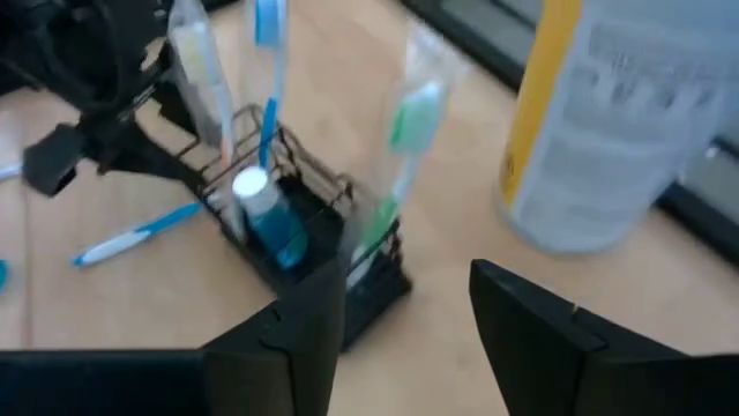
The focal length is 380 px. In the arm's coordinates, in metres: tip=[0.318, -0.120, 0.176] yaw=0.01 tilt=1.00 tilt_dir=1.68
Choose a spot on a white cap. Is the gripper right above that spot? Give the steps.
White cap: at (255, 190)
Spot straight below the gripper: (424, 389)
Offset right in the image ≈ -0.091 m
Offset up in the image ≈ 0.093 m
Image right, in the arm's axes = (cos(yaw), sin(yaw)) = (cos(0.01), sin(0.01)) = (1.000, 0.010)
Image up, in the arm's axes = (-sin(yaw), cos(yaw)) = (-0.010, 1.000)
Move = offset right · image right + offset up · image up = -0.091 · (1.000, 0.010) + 0.093 · (-0.010, 1.000) = (-0.092, 0.092) m
Goal = tip + move = (0.318, -0.120) + (-0.092, 0.092) = (0.226, -0.028) m
Distance to move = √((-0.092)² + 0.092²) = 0.130 m
Lined up (within 0.02 m)? 0.130 ≥ 0.02, so no
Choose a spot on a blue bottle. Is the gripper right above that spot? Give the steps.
Blue bottle: at (275, 224)
Spot straight below the gripper: (424, 389)
Offset right in the image ≈ -0.090 m
Offset up in the image ≈ 0.091 m
Image right, in the arm's axes = (cos(yaw), sin(yaw)) = (cos(0.01), sin(0.01)) = (1.000, 0.010)
Image up, in the arm's axes = (-sin(yaw), cos(yaw)) = (-0.010, 1.000)
Move = offset right · image right + offset up · image up = -0.090 · (1.000, 0.010) + 0.091 · (-0.010, 1.000) = (-0.091, 0.090) m
Goal = tip + move = (0.318, -0.120) + (-0.091, 0.090) = (0.227, -0.030) m
Distance to move = √((-0.091)² + 0.090²) = 0.128 m
Lined up (within 0.02 m)? 0.128 ≥ 0.02, so no
